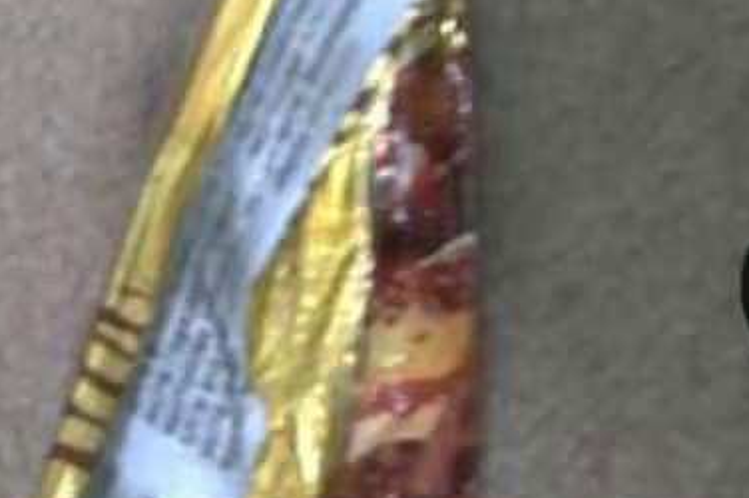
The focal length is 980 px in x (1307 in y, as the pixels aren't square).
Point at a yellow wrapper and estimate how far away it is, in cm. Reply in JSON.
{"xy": [273, 373], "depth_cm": 16.5}
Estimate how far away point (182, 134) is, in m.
0.171
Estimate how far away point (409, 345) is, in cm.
16.6
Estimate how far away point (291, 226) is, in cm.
16.5
